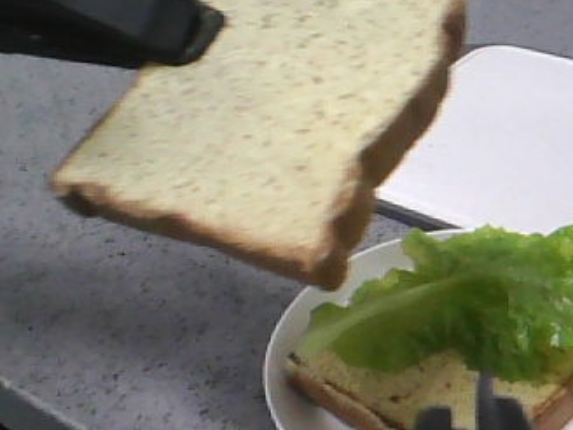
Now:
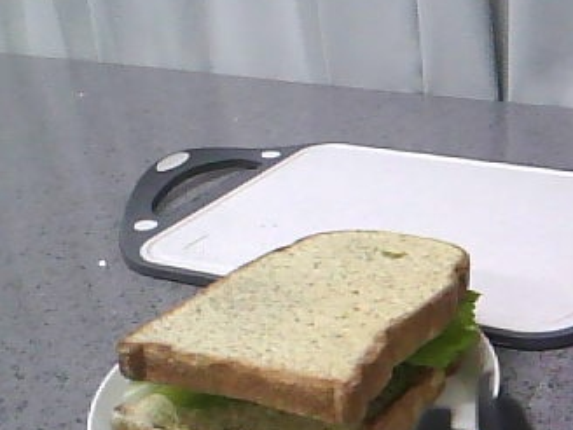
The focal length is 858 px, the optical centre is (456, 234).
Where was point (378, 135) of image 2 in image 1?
[553, 35]
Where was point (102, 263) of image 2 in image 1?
hidden
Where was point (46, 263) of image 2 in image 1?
hidden
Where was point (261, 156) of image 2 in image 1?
hidden
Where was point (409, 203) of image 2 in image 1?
out of view
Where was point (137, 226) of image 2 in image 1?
hidden
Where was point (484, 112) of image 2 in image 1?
out of view
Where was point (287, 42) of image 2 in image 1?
out of view
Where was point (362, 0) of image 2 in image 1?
out of view
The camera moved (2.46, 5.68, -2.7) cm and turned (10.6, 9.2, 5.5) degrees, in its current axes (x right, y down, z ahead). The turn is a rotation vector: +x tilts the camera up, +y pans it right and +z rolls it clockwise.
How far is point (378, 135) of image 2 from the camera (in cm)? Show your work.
Match in image 1: (553, 35)
Lens distortion: small
With the camera's turn undone = (553, 35) rotated by (-10.6, -9.2, -5.5) degrees = (402, 196)
Shift in y = 196 - 135 = 61 px
Pixels from centre = 196 - 234 = -38 px
Depth = (focal length × move down - pixels from centre × move ahead) / shift = (858 × 5.68 - (-38) × (-2.7)) / 61 = (4873.44 - 102.6) / 61 = 4770.84 / 61 = 78.2 cm
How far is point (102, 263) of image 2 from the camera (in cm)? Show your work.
Match in image 1: hidden, so can't triangulate
Depth by eye ≈ 56.3 cm
